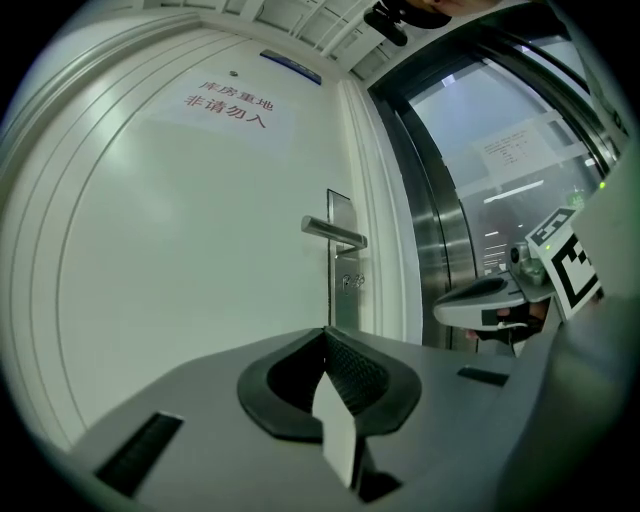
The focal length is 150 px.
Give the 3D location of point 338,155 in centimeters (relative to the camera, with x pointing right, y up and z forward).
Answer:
(5.1, 27.0, 36.6)

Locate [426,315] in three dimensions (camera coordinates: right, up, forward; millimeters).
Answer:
(361, -206, 429)

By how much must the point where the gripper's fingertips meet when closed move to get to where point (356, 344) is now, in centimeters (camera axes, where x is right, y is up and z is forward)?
(1.4, 0.0, -3.0)

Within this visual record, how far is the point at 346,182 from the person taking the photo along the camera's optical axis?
36.0cm

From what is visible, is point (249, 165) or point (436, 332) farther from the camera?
point (436, 332)

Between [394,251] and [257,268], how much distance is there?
0.983ft

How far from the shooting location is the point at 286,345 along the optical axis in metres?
0.080

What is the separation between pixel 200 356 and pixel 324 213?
0.306 metres

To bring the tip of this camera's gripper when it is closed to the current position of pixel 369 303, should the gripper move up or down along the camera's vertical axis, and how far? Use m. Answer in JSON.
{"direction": "down", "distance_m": 0.046}

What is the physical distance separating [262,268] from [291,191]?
0.148 meters

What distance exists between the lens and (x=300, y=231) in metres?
0.257

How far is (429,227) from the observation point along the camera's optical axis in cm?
50.6

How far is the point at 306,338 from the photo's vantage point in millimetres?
92

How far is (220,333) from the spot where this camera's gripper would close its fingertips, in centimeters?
14.8

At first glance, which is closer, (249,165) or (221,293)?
(221,293)

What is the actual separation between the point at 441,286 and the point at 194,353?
660 millimetres

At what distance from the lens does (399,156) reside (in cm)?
59.4

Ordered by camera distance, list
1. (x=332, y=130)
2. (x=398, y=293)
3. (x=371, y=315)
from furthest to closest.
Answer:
(x=332, y=130) > (x=398, y=293) > (x=371, y=315)

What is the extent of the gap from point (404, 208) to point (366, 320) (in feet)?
1.350

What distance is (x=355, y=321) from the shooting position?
280 mm

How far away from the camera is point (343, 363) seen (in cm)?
8.0

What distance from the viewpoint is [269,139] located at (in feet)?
0.821

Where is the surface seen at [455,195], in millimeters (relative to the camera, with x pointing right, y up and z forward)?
(555, 243, 472)

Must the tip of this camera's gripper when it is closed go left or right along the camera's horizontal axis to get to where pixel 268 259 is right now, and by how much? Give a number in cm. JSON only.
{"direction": "left", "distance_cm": 8.4}

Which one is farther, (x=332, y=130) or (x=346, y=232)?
(x=332, y=130)

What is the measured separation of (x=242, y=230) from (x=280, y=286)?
9.8 centimetres

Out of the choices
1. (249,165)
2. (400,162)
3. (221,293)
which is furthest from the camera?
(400,162)
